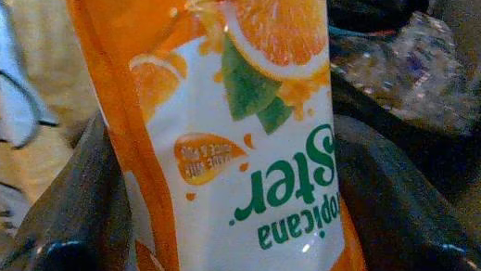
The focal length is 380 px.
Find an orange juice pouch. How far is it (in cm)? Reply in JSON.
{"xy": [226, 86], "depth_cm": 6.0}
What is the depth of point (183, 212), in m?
0.061
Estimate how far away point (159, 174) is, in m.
0.061
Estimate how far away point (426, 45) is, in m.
0.698
